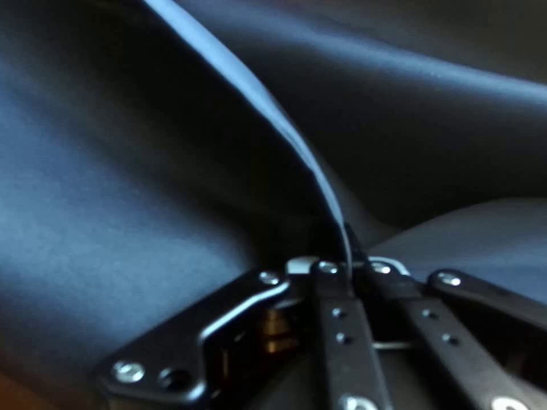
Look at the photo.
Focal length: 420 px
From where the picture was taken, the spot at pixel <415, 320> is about 9.7 centimetres away.
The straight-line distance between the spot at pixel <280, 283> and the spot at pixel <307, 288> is 0.9 centimetres.
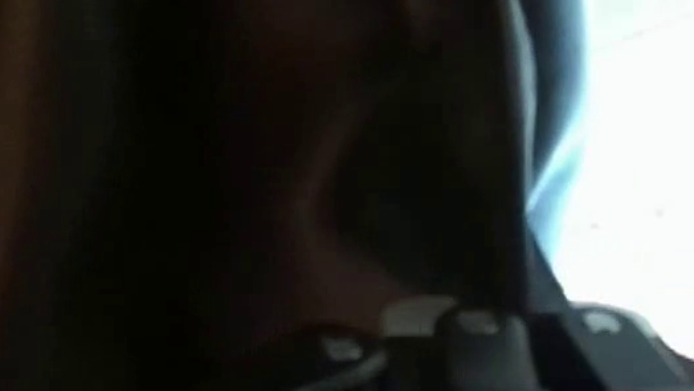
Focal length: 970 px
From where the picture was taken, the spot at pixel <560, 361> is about 12.5 centimetres away.
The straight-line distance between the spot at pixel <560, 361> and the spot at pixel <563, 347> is 0.2 centimetres.
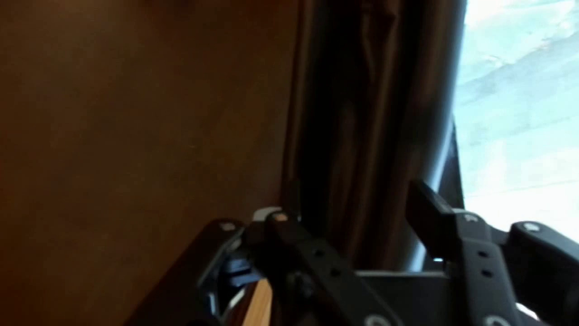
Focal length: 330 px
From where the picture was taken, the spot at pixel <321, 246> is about 9.9 centimetres away.
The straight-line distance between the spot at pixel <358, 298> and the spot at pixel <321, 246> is 2.5 centimetres.
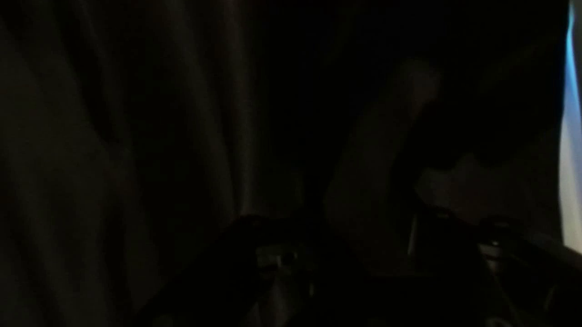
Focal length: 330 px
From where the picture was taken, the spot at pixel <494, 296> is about 7.7 centimetres away.
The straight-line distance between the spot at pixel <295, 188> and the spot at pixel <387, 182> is 4.6 centimetres.
